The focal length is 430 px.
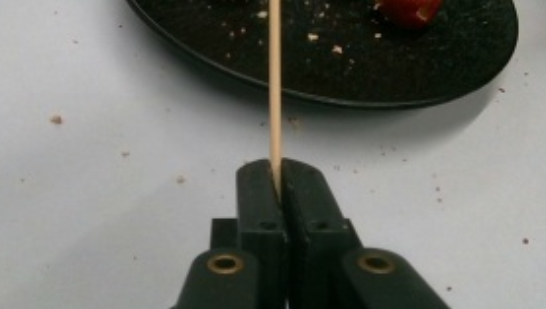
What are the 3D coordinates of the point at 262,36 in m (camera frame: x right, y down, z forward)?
(-0.006, -0.055, 0.200)

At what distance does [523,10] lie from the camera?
0.282m

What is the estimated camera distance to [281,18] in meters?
0.214

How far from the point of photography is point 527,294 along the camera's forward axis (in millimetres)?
158

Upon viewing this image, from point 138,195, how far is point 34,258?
4.0cm

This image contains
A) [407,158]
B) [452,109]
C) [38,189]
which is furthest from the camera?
[452,109]

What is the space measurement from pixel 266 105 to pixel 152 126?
0.051m

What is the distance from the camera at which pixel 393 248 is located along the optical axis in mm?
158

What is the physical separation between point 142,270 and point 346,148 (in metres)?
0.097

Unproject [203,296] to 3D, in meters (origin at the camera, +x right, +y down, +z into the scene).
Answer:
(-0.010, 0.021, 0.062)

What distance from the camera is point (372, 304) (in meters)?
0.062

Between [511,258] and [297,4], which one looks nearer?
[511,258]

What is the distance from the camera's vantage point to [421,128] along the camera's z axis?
199 millimetres

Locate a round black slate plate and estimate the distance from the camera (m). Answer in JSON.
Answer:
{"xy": [464, 44], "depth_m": 0.218}

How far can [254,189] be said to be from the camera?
0.302ft

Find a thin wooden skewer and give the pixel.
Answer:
(273, 54)

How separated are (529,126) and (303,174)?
0.165 m

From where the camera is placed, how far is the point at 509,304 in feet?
0.505
